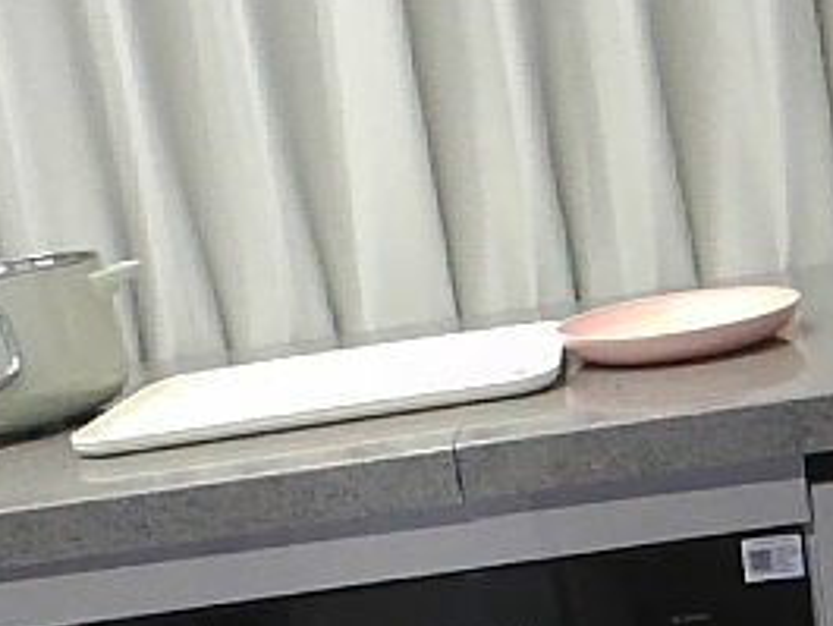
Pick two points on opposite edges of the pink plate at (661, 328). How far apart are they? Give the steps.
Real size: about 18.0 cm
Edge pixels: (563, 345), (795, 306)
Size in the image = sqrt((795 - 563)^2 + (345 - 306)^2) = 235 px
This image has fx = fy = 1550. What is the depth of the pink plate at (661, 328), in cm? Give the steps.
Depth = focal length * real size / size in the image = 1550 * 18.0 / 235 = 118.7 cm
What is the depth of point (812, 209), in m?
1.604
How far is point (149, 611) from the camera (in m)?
1.072
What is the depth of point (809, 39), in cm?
156.2
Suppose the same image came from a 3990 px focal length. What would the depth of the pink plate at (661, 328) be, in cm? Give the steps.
Depth = focal length * real size / size in the image = 3990 * 18.0 / 235 = 305.6 cm
